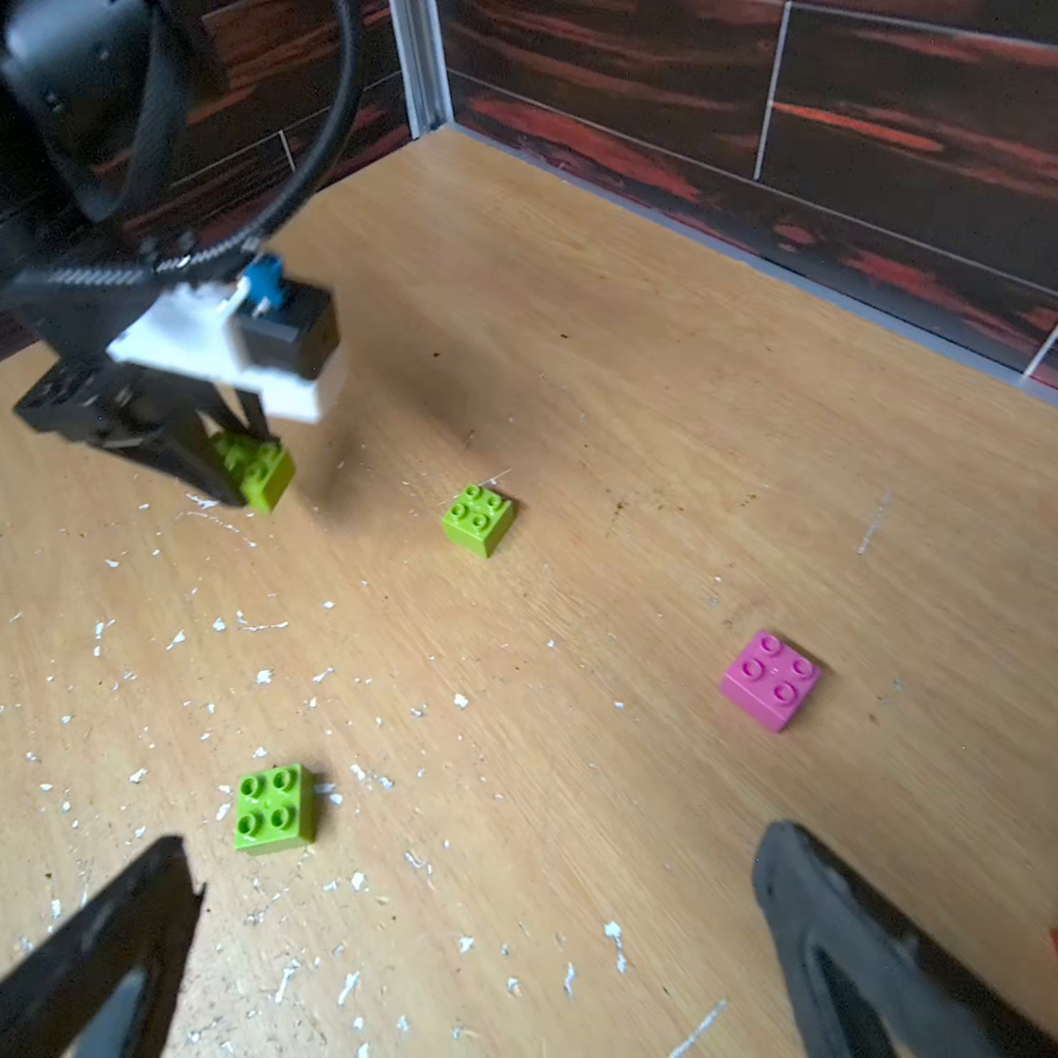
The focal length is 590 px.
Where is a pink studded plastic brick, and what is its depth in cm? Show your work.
Position in the image: (769, 681)
Opposite edges: (746, 711), (792, 650)
Apparent size = √((792 − 746)² + (711 − 650)²) = 76 px
Actual size ≈ 3.5 cm
Distance = focal length × actual size ÷ apparent size = 590 × 3.5 ÷ 76 = 27.2 cm
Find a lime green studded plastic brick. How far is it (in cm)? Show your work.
Position in the image: (275, 795)
Opposite edges: (238, 813), (313, 806)
Apparent size = √((313 − 238)² + (813 − 806)²) = 75 px
Actual size ≈ 3.6 cm
Distance = focal length × actual size ÷ apparent size = 590 × 3.6 ÷ 75 = 28.3 cm
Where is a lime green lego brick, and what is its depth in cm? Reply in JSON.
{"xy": [257, 460], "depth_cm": 33.8}
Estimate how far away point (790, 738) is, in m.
0.282
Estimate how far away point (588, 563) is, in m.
0.352
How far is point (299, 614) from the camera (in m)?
0.363
